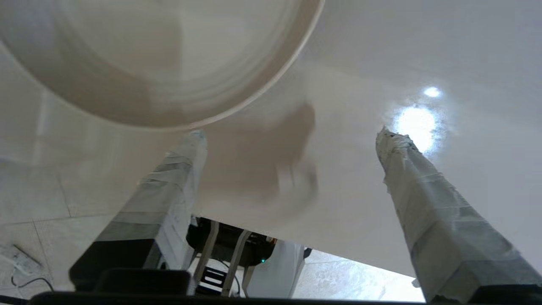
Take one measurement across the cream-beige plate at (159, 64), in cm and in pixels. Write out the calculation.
Physical span ≈ 15.4 cm
Edges: (20, 64), (290, 64)
Span in the image = 290 − 20 = 270 px
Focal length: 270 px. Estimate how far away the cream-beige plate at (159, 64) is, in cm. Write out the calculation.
Depth = focal length × physical span ÷ span in the image = 270 × 15.4 ÷ 270 = 15.4 cm
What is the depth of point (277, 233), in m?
0.189
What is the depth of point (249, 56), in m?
0.159
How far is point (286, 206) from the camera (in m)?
0.184
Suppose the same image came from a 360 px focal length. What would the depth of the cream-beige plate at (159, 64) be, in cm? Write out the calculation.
Depth = focal length × physical span ÷ span in the image = 360 × 15.4 ÷ 270 = 20.5 cm
